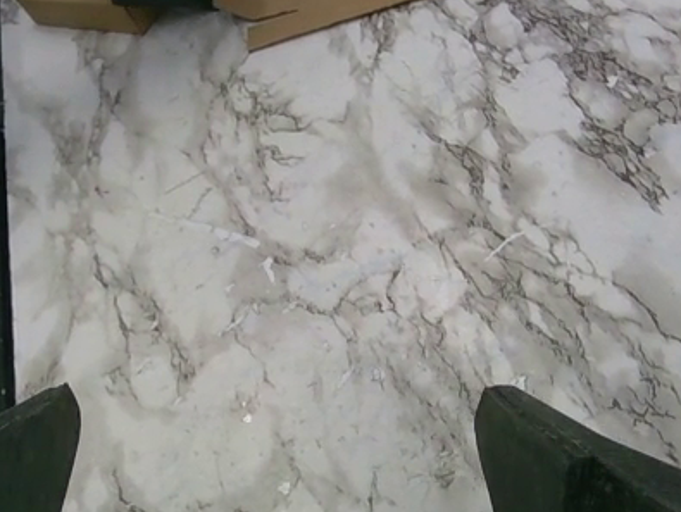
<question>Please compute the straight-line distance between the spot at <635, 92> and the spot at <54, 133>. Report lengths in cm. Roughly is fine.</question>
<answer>My estimate is 41 cm.</answer>
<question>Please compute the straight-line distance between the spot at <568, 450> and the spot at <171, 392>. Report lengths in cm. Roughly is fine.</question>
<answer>My estimate is 30 cm.</answer>
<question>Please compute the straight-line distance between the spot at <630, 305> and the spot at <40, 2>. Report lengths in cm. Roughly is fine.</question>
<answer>My estimate is 52 cm.</answer>
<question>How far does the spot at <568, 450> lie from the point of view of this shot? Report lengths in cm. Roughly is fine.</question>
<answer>Somewhere near 10 cm.</answer>
